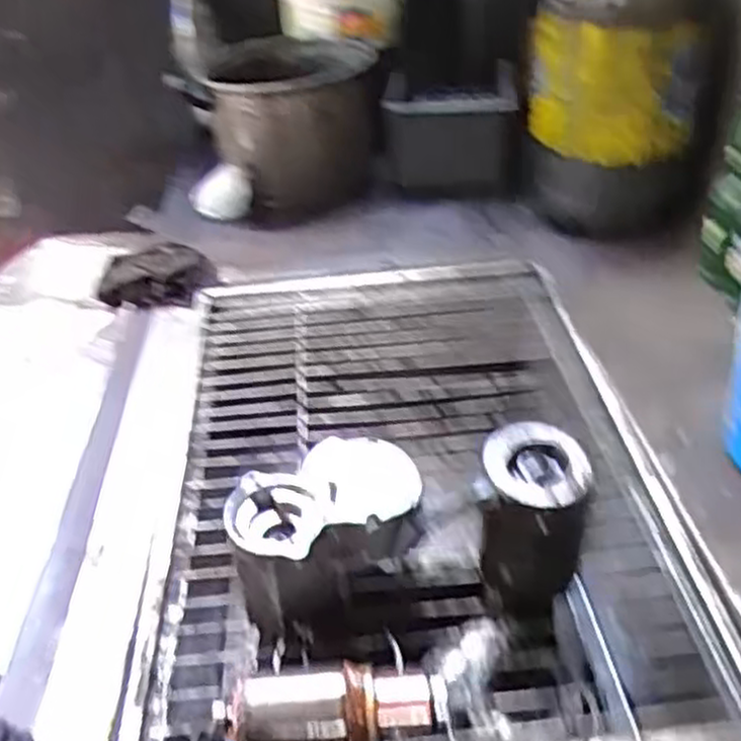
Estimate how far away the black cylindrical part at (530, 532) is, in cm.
57.5
